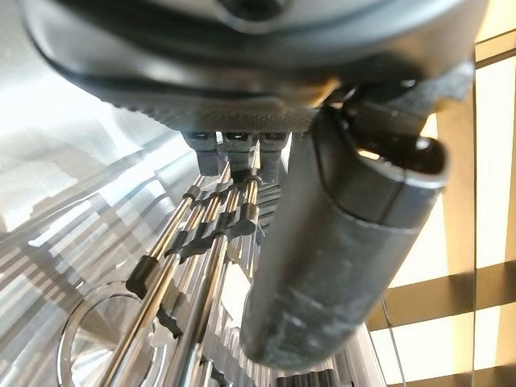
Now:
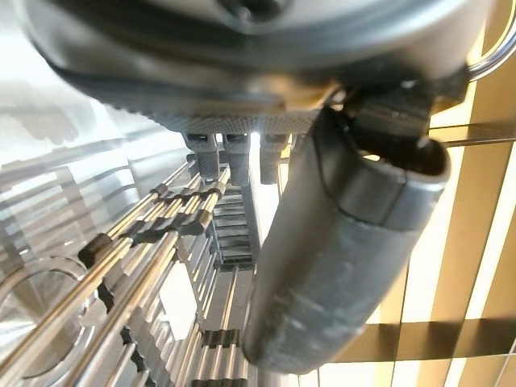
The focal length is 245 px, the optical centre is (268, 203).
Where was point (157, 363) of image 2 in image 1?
[238, 373]
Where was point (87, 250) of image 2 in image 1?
[134, 279]
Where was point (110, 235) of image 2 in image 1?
[154, 254]
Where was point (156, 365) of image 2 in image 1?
[237, 376]
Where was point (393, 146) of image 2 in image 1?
on the gripper
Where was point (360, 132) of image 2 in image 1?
on the gripper
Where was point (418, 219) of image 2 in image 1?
on the gripper
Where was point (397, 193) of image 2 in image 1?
on the gripper
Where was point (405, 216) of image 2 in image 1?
on the gripper
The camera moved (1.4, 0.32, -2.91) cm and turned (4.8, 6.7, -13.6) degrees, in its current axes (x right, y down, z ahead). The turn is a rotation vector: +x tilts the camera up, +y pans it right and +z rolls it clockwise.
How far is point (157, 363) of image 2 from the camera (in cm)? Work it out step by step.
Same point in image 1: (238, 373)
Lens distortion: small
With the camera's turn undone = (238, 373) rotated by (-4.8, -6.7, 13.6) degrees = (160, 395)
Shift in y = 395 - 363 = 32 px
Pixels from centre = 395 - 203 = 192 px
Depth = (focal length * move down - pixels from centre * move ahead) / shift = (245 * 0.32 - 192 * (-2.91)) / 32 = (78.4 - (-558.72)) / 32 = 637.12 / 32 = 19.9 cm
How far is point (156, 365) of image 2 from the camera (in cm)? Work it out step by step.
Same point in image 1: (237, 376)
Lens distortion: small
With the camera's turn undone = (237, 376) rotated by (-4.8, -6.7, 13.6) degrees = (158, 398)
Shift in y = 398 - 365 = 33 px
Pixels from centre = 398 - 203 = 195 px
Depth = (focal length * move down - pixels from centre * move ahead) / shift = (245 * 0.32 - 195 * (-2.91)) / 33 = (78.4 - (-567.45)) / 33 = 645.85 / 33 = 19.6 cm
